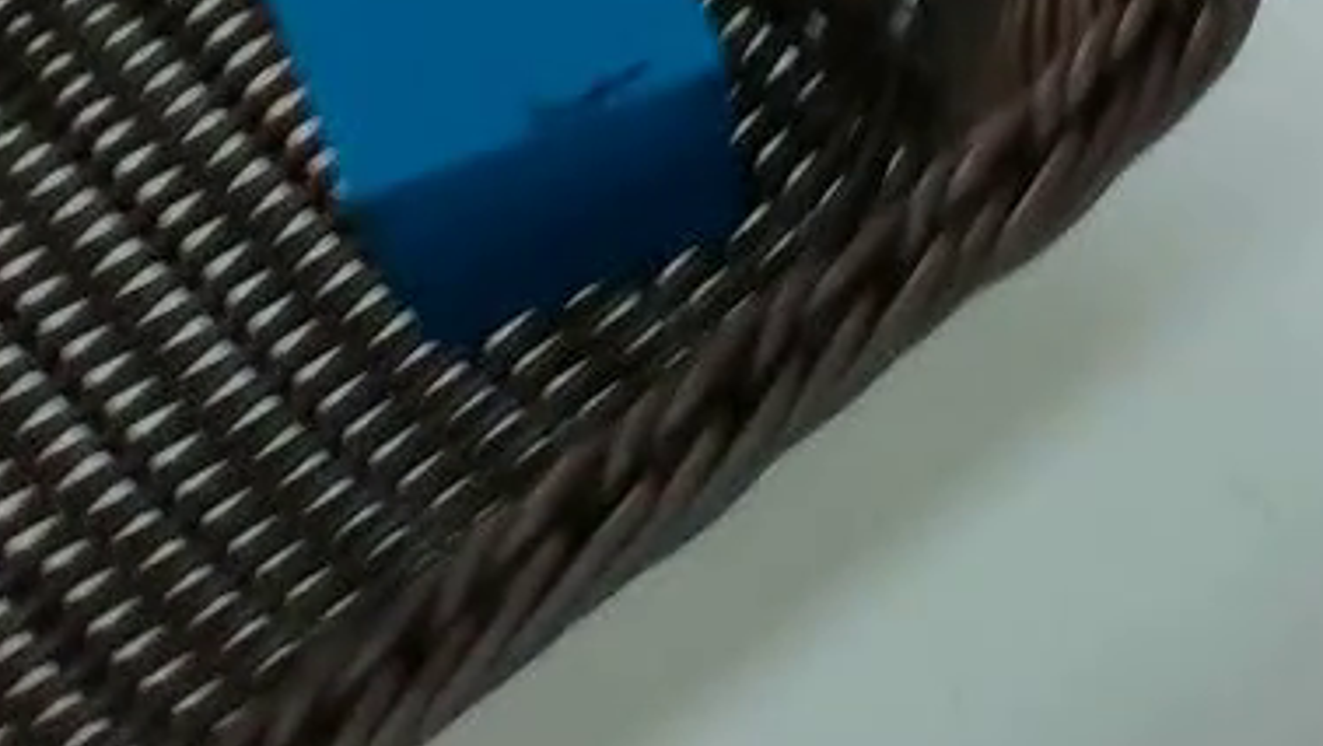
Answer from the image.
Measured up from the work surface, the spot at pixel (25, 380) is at 0 mm.
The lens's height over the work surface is 420 mm.
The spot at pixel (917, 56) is 31 mm above the work surface.
